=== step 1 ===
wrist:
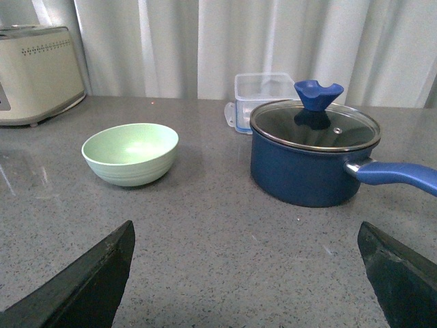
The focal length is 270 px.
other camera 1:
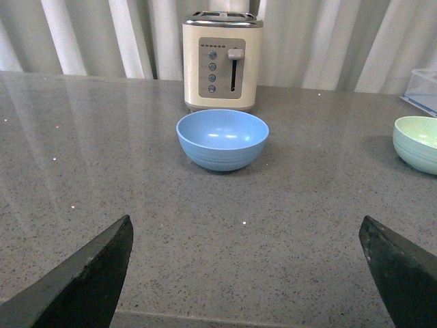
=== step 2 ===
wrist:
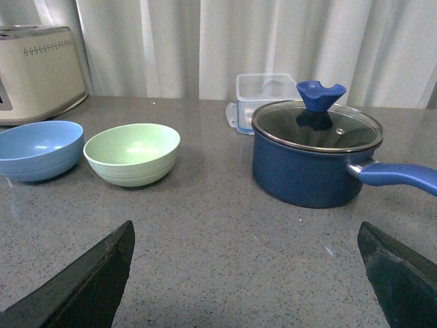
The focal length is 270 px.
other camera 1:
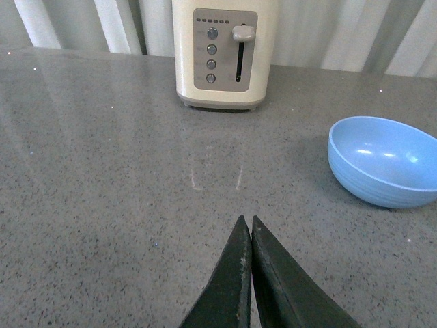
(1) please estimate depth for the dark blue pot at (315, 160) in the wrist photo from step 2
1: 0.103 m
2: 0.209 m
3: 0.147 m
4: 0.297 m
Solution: 4
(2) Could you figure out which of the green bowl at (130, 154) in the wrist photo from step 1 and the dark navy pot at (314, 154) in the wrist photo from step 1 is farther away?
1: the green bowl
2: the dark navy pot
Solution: 1
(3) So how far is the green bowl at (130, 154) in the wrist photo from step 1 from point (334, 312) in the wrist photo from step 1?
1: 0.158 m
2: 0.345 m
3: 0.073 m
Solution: 2
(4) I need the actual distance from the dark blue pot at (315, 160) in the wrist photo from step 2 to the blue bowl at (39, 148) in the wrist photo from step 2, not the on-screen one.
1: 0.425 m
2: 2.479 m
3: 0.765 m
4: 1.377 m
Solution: 1
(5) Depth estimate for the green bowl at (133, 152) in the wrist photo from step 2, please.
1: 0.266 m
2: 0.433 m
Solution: 2
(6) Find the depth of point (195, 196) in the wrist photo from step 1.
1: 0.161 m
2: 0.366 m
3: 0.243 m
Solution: 2
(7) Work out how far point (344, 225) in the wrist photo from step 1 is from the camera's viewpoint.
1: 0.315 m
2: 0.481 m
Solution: 1
